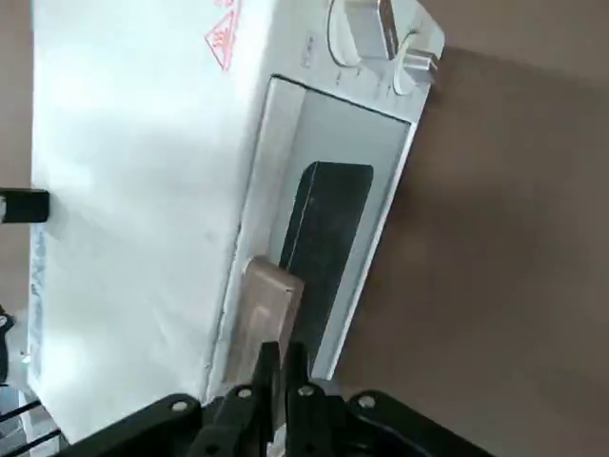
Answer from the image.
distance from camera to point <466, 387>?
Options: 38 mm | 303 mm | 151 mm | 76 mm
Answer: 303 mm
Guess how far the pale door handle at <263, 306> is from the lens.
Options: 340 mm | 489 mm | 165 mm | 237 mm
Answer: 165 mm
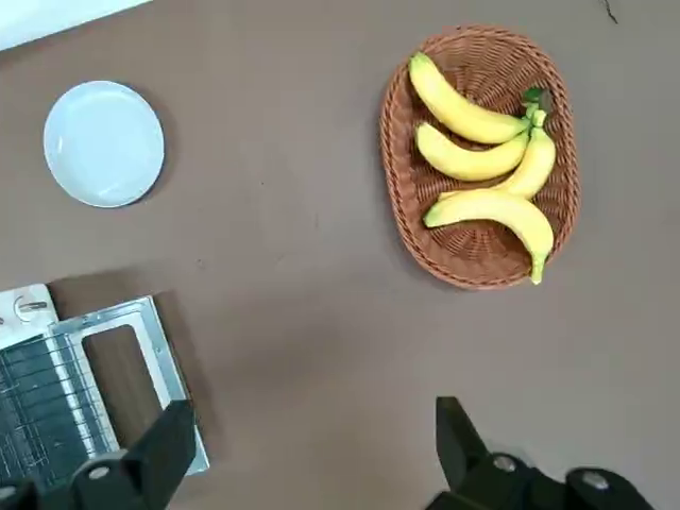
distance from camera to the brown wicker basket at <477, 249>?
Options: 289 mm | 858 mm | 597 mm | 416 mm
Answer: 597 mm
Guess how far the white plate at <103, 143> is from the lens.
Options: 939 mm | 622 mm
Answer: 622 mm
